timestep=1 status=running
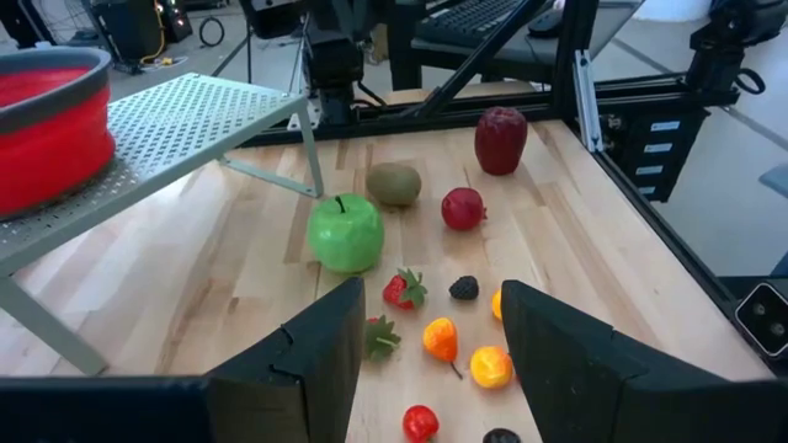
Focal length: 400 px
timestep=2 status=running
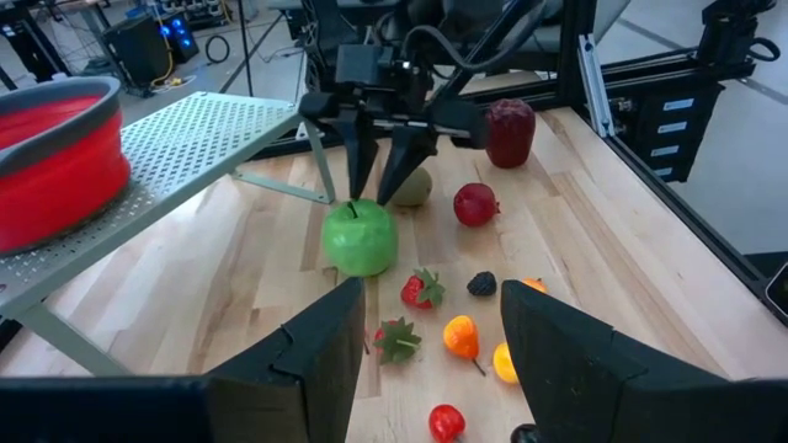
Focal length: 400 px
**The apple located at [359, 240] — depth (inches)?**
14.9

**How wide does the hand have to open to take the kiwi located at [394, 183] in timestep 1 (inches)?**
2.7

